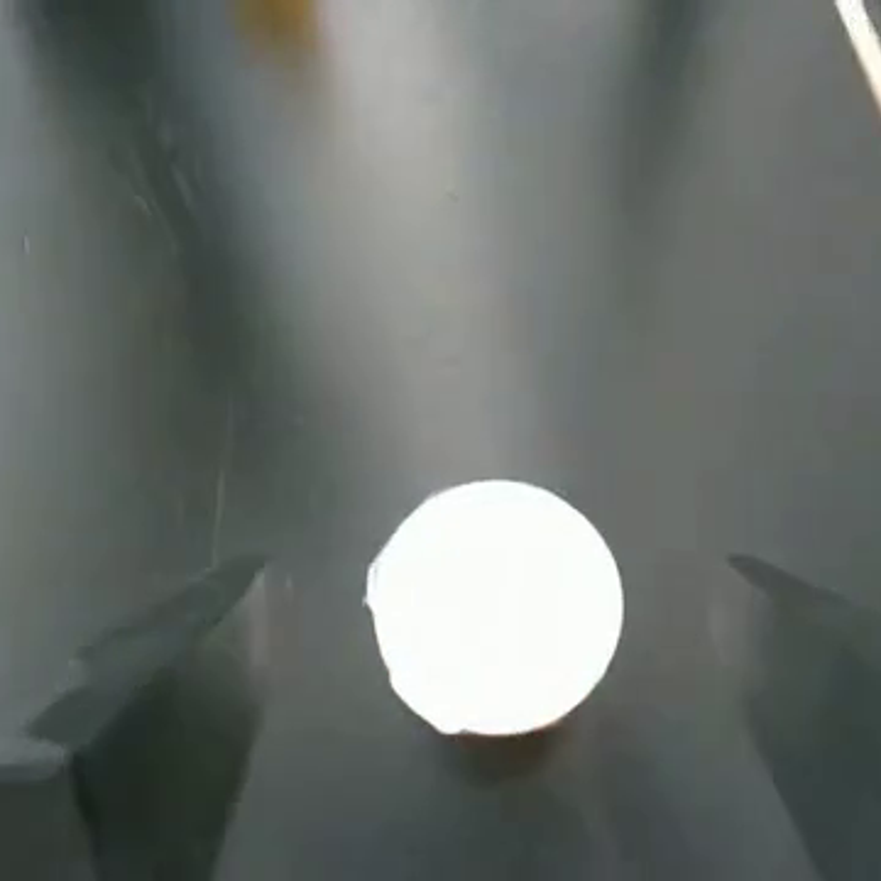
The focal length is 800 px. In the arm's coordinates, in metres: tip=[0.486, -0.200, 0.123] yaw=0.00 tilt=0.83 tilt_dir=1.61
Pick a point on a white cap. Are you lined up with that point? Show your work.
White cap: pixel (495, 603)
Where the gripper would land, going straight down: (494, 652)
Error right in the picture ≈ 0.001 m
Error up in the picture ≈ 0.009 m
Picture right, in the arm's axes = (cos(yaw), sin(yaw)) = (cos(0.00), sin(0.00)) = (1.000, 0.000)
Picture up, in the arm's axes = (-sin(yaw), cos(yaw)) = (0.000, 1.000)
Move = error right × picture right + error up × picture up = 0.001 × (1.000, 0.000) + 0.009 × (0.000, 1.000) = (0.001, 0.009) m
New position = tip + move = (0.486, -0.200) + (0.001, 0.009) = (0.487, -0.191) m
Length of the move = √(0.001² + 0.009²) = 0.009 m
Lined up (within 0.02 m)? 0.009 < 0.02, so yes
